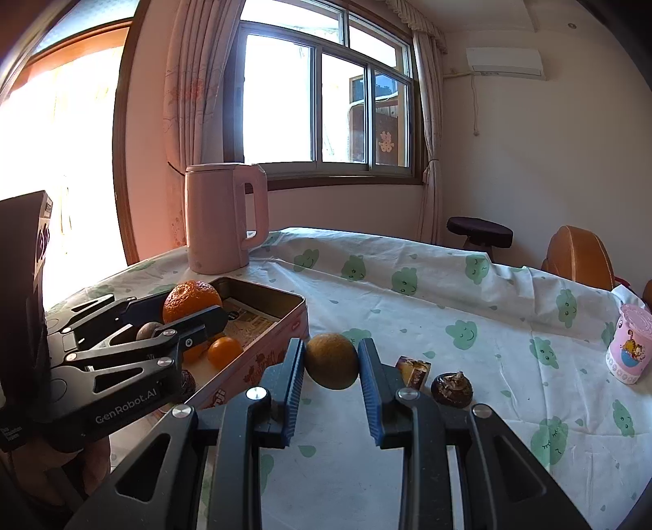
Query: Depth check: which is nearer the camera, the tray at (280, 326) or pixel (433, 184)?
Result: The tray at (280, 326)
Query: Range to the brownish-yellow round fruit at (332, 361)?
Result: 10.8 cm
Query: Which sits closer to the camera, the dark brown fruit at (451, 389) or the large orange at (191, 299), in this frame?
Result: The large orange
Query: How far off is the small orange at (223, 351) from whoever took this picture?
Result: 22.6 cm
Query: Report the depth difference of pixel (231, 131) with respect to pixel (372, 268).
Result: 56.7 cm
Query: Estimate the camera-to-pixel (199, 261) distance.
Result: 45.0 cm
